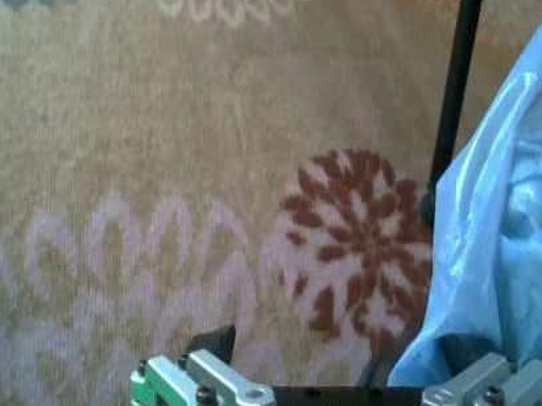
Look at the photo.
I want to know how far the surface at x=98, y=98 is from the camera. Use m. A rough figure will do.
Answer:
It's 0.51 metres away.
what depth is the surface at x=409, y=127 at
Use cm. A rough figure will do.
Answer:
58 centimetres.
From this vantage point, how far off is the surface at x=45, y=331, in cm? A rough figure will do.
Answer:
Its depth is about 38 centimetres.
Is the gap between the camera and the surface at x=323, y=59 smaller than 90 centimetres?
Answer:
yes
